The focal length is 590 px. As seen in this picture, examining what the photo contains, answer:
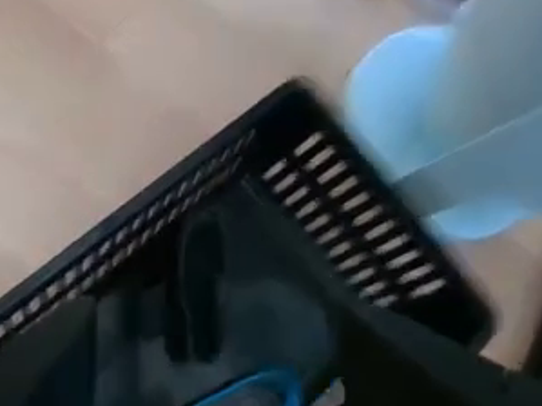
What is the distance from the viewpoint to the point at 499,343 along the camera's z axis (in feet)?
0.925

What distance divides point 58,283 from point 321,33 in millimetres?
182

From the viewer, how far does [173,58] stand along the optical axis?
0.257 metres

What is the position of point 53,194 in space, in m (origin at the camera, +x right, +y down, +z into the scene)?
(-0.086, -0.003, 0.221)

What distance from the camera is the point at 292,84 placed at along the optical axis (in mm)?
209

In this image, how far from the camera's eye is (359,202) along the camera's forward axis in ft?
0.741

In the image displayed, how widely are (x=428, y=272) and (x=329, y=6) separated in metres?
0.144

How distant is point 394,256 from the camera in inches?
9.03

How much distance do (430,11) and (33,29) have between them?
0.199m

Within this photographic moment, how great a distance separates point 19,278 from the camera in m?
0.207

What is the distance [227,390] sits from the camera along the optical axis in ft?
0.728

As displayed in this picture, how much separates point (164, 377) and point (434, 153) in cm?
14.3

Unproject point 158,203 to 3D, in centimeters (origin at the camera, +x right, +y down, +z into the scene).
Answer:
(-3.7, 0.0, 18.9)

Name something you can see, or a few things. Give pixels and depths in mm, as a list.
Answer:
- small black basket [370,227]: 229 mm

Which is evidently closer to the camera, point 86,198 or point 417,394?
point 417,394

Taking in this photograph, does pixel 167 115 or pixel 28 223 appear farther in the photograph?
pixel 167 115

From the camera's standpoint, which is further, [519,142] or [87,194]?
[87,194]

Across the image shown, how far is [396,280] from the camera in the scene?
235 mm
